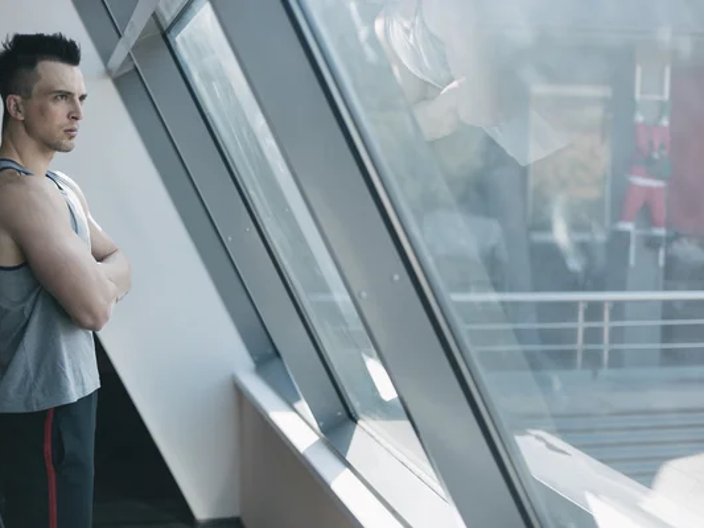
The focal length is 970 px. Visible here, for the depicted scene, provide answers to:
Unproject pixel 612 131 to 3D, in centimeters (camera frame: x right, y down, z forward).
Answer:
(30, -15, 112)

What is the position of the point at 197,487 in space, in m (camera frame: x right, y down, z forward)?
(-0.77, 1.11, 4.84)

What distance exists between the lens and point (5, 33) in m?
4.57

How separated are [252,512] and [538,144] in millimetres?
3528

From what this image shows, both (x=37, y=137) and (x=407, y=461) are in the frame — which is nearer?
(x=37, y=137)

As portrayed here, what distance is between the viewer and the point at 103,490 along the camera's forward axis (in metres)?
5.36

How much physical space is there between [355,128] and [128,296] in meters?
3.17

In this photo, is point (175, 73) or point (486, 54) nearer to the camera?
point (486, 54)

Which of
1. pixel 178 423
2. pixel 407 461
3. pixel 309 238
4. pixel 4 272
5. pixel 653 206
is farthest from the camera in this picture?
pixel 178 423

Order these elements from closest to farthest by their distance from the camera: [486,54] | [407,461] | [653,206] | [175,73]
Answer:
1. [653,206]
2. [486,54]
3. [407,461]
4. [175,73]

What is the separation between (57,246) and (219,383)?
2.81 m

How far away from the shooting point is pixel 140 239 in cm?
479

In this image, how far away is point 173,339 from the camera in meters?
4.85

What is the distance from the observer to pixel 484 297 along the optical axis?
5.09ft

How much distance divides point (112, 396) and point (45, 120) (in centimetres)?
492

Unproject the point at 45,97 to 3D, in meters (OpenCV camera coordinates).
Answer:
(-0.71, -0.39, 2.27)

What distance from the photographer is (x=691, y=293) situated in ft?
3.47

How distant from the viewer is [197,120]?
4.15 meters

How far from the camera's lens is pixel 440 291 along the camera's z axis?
1.73 meters

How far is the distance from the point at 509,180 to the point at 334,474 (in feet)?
5.38

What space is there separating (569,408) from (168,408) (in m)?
3.69

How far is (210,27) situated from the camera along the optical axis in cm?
333

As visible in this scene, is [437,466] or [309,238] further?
[309,238]
